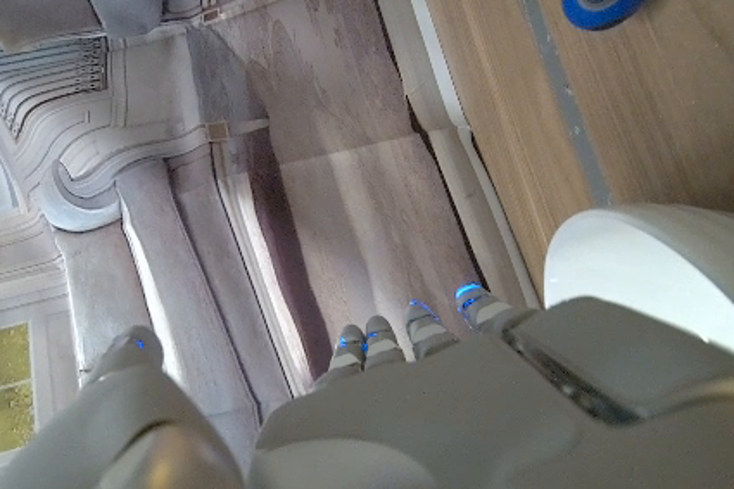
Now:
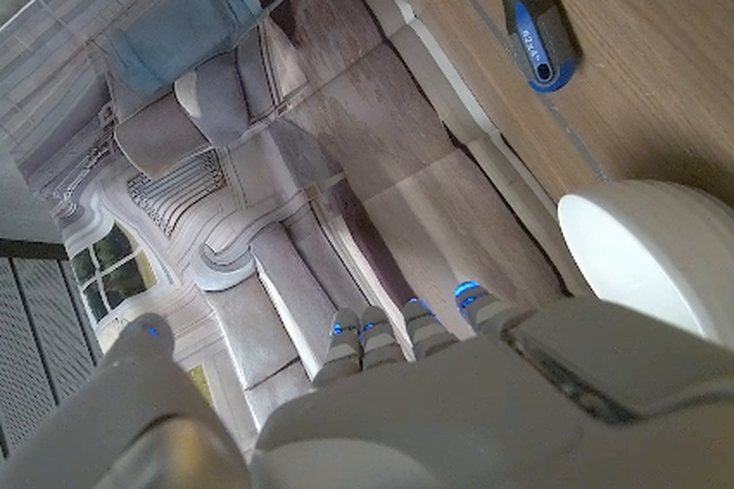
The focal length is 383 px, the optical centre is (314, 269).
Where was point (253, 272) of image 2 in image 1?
[116, 217]
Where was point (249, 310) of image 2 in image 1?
[105, 268]
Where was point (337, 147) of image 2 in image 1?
[268, 86]
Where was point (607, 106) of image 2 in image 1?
[675, 82]
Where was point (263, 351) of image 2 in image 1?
[112, 327]
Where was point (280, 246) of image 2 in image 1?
[156, 191]
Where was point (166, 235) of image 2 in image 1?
[13, 136]
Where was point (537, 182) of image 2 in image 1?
[500, 203]
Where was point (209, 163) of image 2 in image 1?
[93, 53]
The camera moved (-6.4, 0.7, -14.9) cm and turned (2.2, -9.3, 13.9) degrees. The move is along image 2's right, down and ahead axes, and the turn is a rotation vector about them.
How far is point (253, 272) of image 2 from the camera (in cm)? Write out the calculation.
Match in image 1: (116, 217)
Lens distortion: small
Without the rotation = (116, 217) rotated by (-2.2, 9.3, -13.9) degrees = (185, 273)
Parallax in x = 185 − 253 = -68 px
Pixels from centre = 185 − 314 = -129 px
Depth = (focal length × move right − pixels from centre × move ahead) ÷ parallax = (383 × (-6.4) − (-129) × (-14.9)) ÷ (-68) = (-2451.2 − 1922.1) ÷ (-68) = -4373.3 ÷ (-68) = 64.3 cm
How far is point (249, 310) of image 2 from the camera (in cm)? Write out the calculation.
Match in image 1: (105, 268)
Lens distortion: small
Without the rotation = (105, 268) rotated by (-2.2, 9.3, -13.9) degrees = (186, 322)
Parallax in x = 186 − 249 = -63 px
Pixels from centre = 186 − 314 = -128 px
Depth = (focal length × move right − pixels from centre × move ahead) ÷ parallax = (383 × (-6.4) − (-128) × (-14.9)) ÷ (-63) = (-2451.2 − 1907.2) ÷ (-63) = -4358.4 ÷ (-63) = 69.2 cm
